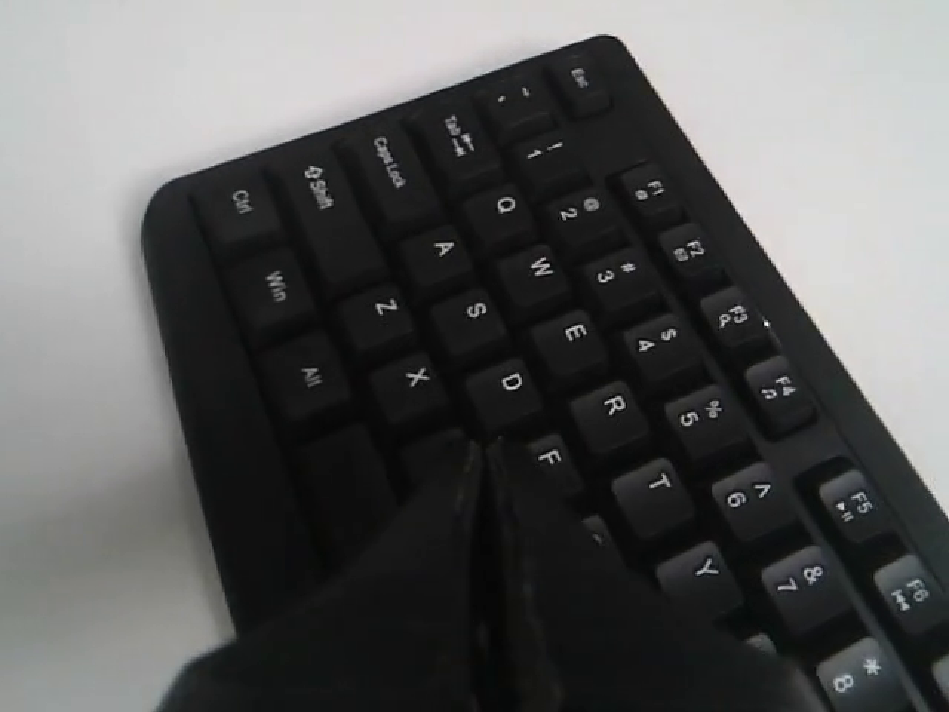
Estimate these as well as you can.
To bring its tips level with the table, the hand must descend 5.2 cm.
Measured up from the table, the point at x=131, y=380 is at 0.0 cm.
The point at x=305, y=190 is 1.8 cm above the table.
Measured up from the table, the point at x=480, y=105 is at 1.8 cm.
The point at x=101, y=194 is 0.0 cm above the table.
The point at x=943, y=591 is 2.4 cm above the table.
